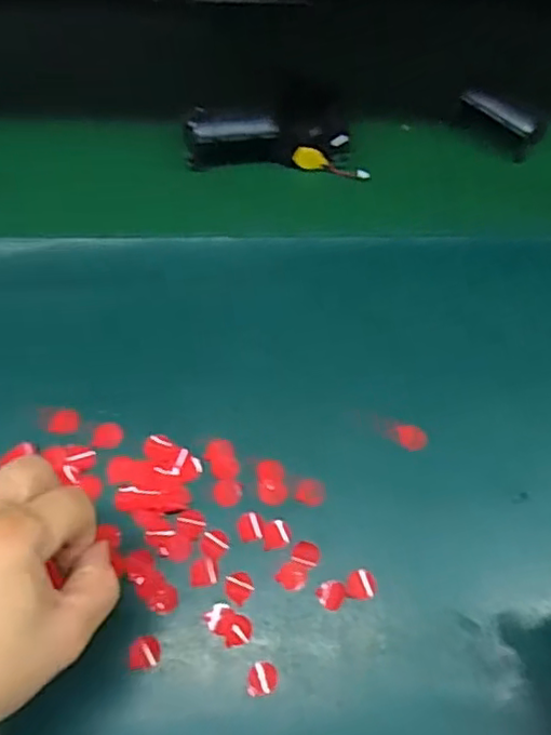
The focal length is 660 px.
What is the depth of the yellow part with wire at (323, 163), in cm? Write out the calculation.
Edges: (290, 159), (369, 172)
Actual size ≈ 6.2 cm
Apparent size = √((369 - 290)² + (172 - 159)²) = 80 px
Depth = focal length × actual size / apparent size = 660 × 6.2 / 80 = 51.1 cm
